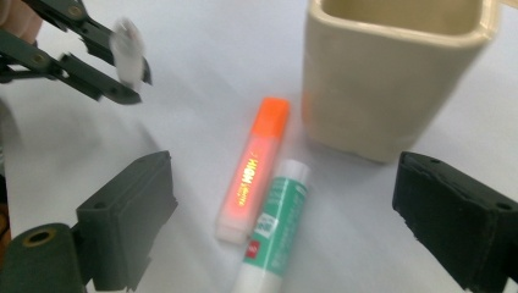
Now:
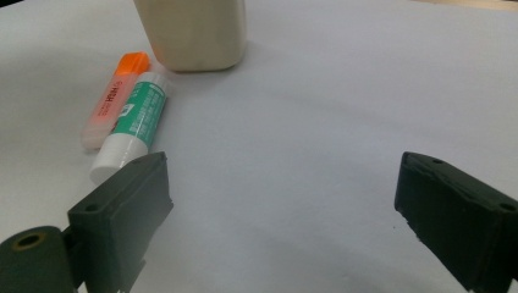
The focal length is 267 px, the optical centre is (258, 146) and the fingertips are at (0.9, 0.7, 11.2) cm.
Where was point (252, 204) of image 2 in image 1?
out of view
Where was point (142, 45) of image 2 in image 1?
[290, 80]
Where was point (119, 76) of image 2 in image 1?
[257, 139]
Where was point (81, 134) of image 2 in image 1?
[215, 225]
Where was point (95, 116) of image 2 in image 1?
[230, 205]
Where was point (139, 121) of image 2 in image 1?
[282, 249]
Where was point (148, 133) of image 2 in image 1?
[286, 261]
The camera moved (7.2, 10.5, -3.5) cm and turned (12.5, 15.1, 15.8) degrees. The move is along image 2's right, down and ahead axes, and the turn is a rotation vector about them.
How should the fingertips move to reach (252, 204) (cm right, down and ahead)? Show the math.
Same point in image 1: out of view, so can't triangulate
Estimated depth ~ 14.8 cm
Right of the camera = (x - centre x) * depth / focal length = (252 - 258) * 14.8 / 267 = -0.3 cm
Down from the camera = (y - centre y) * depth / focal length = (204 - 146) * 14.8 / 267 = 3.2 cm
Offset = (right, down, depth) - fingertips = (-0.3, 3.2, 14.8) - (0.9, 0.7, 11.2) = (-1.2, 2.5, 3.6) cm
Between the fingers? no
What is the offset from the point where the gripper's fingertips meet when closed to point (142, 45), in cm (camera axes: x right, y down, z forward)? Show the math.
Same point in image 1: (290, 80)
Lens distortion: small
Without the rotation = (290, 80) rotated by (-12.5, -15.1, -15.8) degrees = (209, 142)
Shift in y = 142 - 45 = 97 px
Pixels from centre = 142 - 146 = -4 px
Depth = (focal length * move down - pixels from centre * move ahead) / shift = (267 * 10.5 - (-4) * (-3.5)) / 97 = (2803.5 - 14) / 97 = 2789.5 / 97 = 28.8 cm
Right of the camera ~ -12.7 cm
Down from the camera ~ -10.9 cm
Offset = (right, down, depth) - fingertips = (-12.7, -10.9, 28.8) - (0.9, 0.7, 11.2) = (-13.6, -11.6, 17.6) cm
Between the fingers? no
